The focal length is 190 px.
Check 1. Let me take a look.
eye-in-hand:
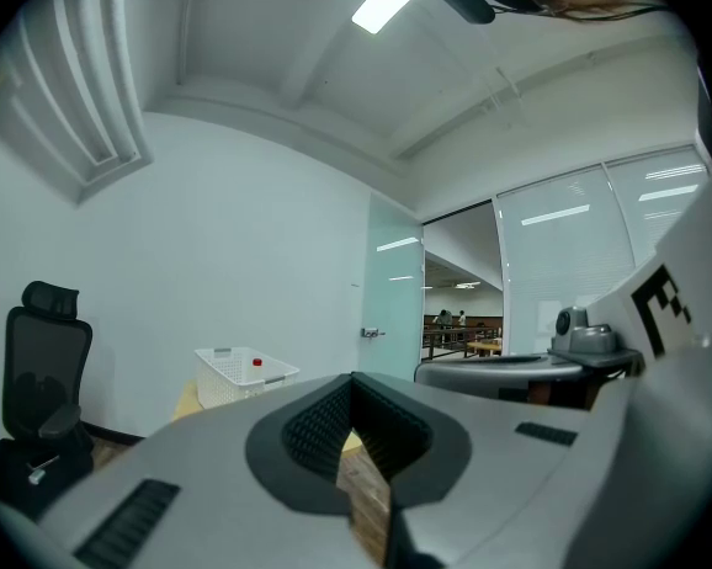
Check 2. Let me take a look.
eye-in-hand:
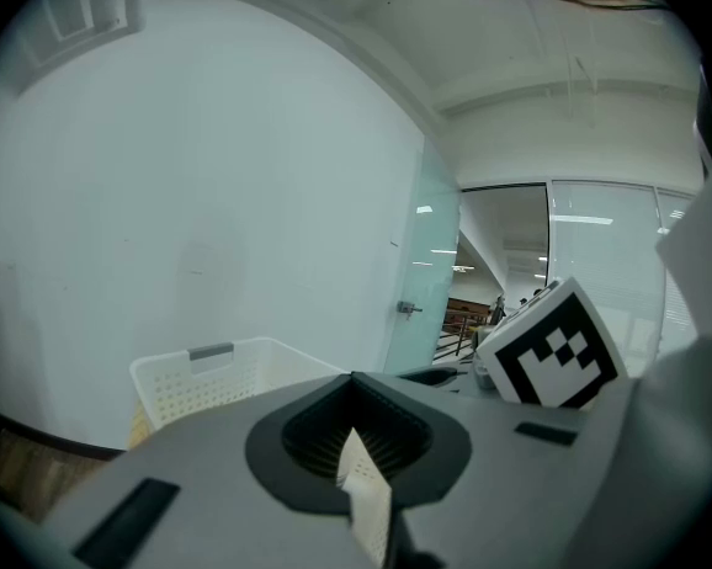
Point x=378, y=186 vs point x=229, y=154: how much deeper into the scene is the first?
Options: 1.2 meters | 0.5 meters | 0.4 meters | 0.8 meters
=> 0.5 meters
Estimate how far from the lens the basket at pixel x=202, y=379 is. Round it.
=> 0.2 meters
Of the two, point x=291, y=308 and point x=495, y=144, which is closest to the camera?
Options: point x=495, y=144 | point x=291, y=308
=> point x=291, y=308
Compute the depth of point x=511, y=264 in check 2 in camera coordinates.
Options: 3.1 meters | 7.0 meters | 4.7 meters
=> 4.7 meters
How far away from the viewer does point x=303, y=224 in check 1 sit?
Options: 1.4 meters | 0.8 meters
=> 1.4 meters
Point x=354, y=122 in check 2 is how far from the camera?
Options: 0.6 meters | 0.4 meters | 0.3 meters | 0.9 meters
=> 0.9 meters
